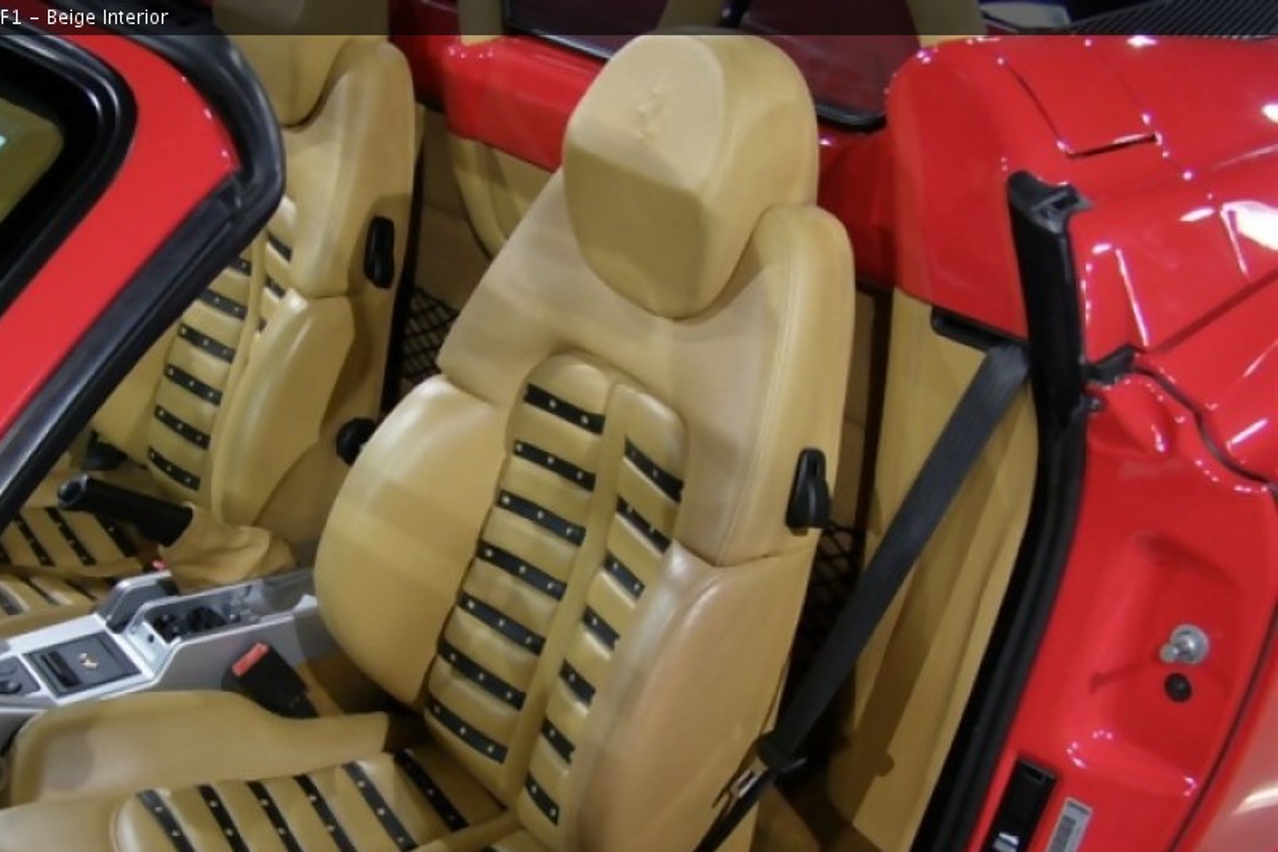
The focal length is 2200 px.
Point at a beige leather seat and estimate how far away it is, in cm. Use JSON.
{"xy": [498, 638], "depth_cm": 179.9}
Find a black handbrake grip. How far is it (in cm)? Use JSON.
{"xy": [125, 508], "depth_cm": 217.5}
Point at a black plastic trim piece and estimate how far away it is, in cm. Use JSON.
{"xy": [1051, 290], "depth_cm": 148.3}
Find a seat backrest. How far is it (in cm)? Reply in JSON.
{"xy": [618, 471], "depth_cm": 169.5}
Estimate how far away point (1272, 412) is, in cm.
147.7
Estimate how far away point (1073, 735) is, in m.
1.572
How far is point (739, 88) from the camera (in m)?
1.519
